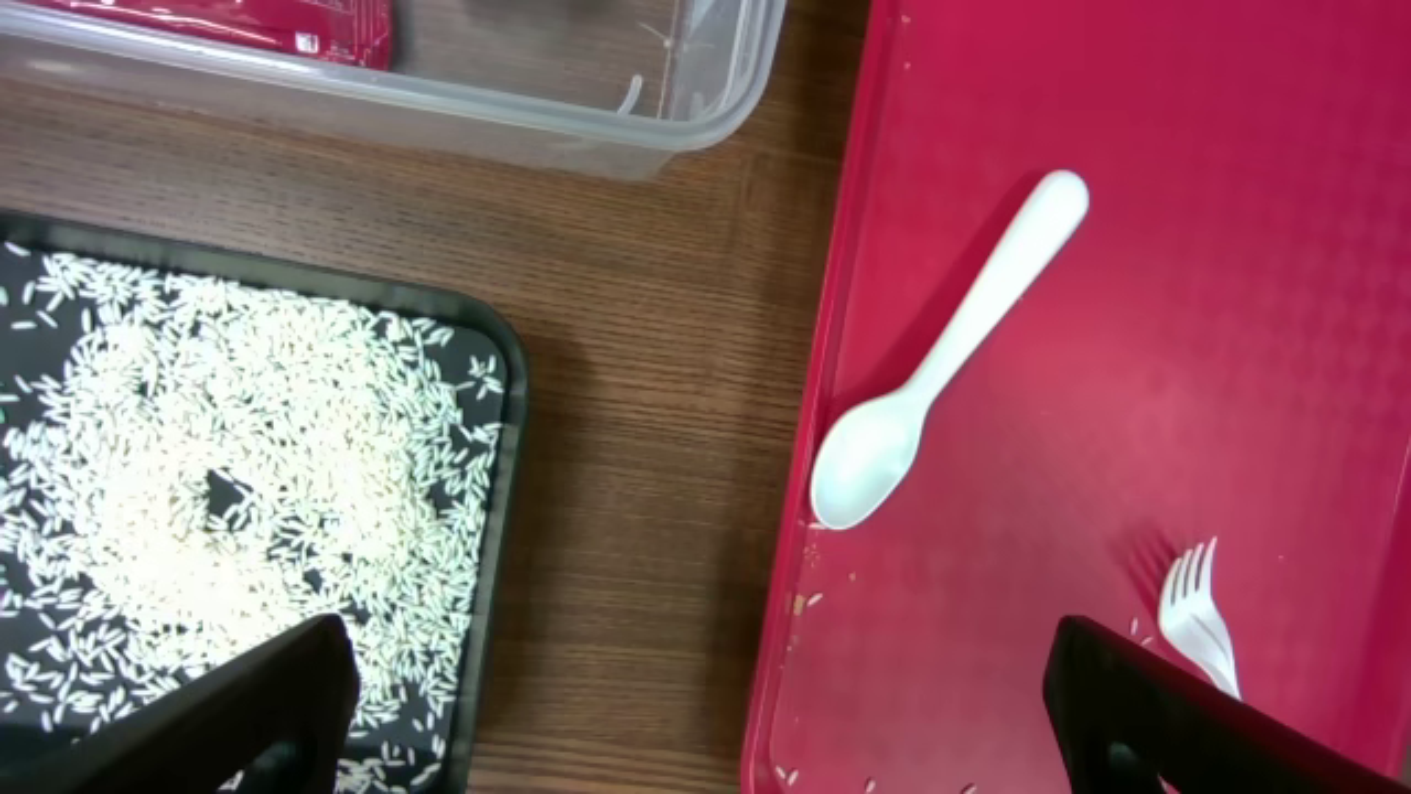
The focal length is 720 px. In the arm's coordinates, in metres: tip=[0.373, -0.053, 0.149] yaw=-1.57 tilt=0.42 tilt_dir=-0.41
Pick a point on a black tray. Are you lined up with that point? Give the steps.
Black tray: pixel (36, 232)
Where the gripper would land: (623, 462)
Gap right in the image ≈ -0.174 m
Gap up in the image ≈ 0.072 m
Image right, in the arm's axes = (cos(yaw), sin(yaw)) = (cos(-1.57), sin(-1.57)) = (0.001, -1.000)
Image up, in the arm's axes = (-sin(yaw), cos(yaw)) = (1.000, 0.001)
Move = gap right × image right + gap up × image up = -0.174 × (0.001, -1.000) + 0.072 × (1.000, 0.001) = (0.072, 0.174) m
Goal = tip + move = (0.373, -0.053) + (0.072, 0.174) = (0.445, 0.121) m
Length of the move = √(0.072² + 0.174²) = 0.188 m
Lined up (within 0.02 m)? 0.188 ≥ 0.02, so no
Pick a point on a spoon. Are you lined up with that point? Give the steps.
Spoon: pixel (874, 437)
Where the gripper would land: (623, 462)
Gap right in the image ≈ 0.090 m
Gap up in the image ≈ 0.009 m
Image right, in the arm's axes = (cos(yaw), sin(yaw)) = (cos(-1.57), sin(-1.57)) = (0.001, -1.000)
Image up, in the arm's axes = (-sin(yaw), cos(yaw)) = (1.000, 0.001)
Move = gap right × image right + gap up × image up = 0.090 × (0.001, -1.000) + 0.009 × (1.000, 0.001) = (0.009, -0.090) m
Goal = tip + move = (0.373, -0.053) + (0.009, -0.090) = (0.382, -0.143) m
Length of the move = √(0.009² + (-0.090)²) = 0.090 m
Lined up (within 0.02 m)? 0.090 ≥ 0.02, so no
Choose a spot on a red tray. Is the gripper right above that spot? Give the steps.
Red tray: pixel (1173, 411)
Where the gripper would land: (623, 462)
Gap right in the image ≈ 0.223 m
Gap up in the image ≈ 0.018 m
Image right, in the arm's axes = (cos(yaw), sin(yaw)) = (cos(-1.57), sin(-1.57)) = (0.001, -1.000)
Image up, in the arm's axes = (-sin(yaw), cos(yaw)) = (1.000, 0.001)
Move = gap right × image right + gap up × image up = 0.223 × (0.001, -1.000) + 0.018 × (1.000, 0.001) = (0.018, -0.223) m
Goal = tip + move = (0.373, -0.053) + (0.018, -0.223) = (0.391, -0.276) m
Length of the move = √(0.018² + (-0.223)²) = 0.224 m
Lined up (within 0.02 m)? 0.224 ≥ 0.02, so no
